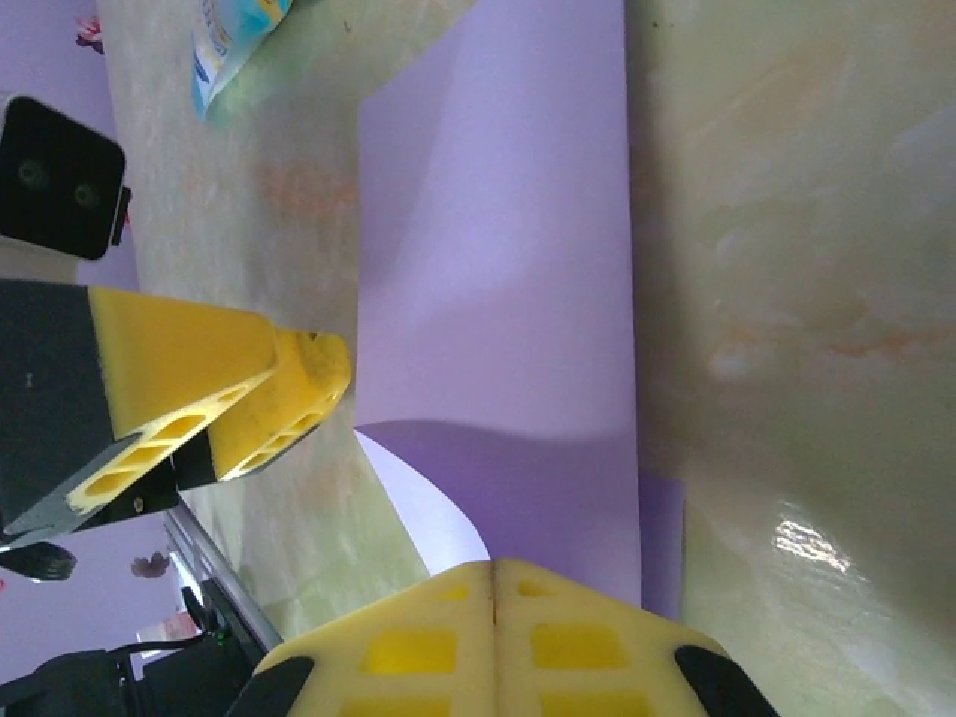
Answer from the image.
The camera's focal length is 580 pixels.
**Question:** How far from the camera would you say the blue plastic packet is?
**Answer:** The depth of the blue plastic packet is 21.9 centimeters.

